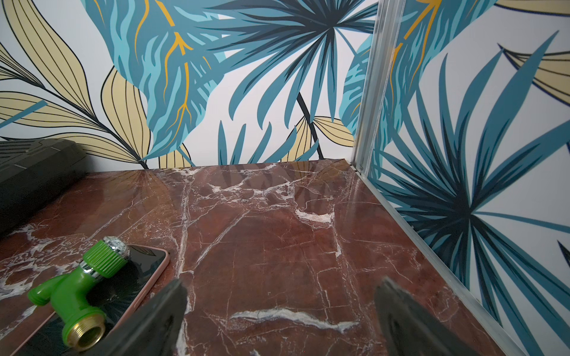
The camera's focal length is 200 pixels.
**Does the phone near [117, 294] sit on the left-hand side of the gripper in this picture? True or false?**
true

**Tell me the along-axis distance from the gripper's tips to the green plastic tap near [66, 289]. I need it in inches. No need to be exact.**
roughly 3 in

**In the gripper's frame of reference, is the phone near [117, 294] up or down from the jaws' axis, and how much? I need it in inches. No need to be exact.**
5 in down

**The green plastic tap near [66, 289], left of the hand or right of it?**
left

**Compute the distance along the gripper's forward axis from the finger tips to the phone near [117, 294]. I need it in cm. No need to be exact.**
roughly 8 cm

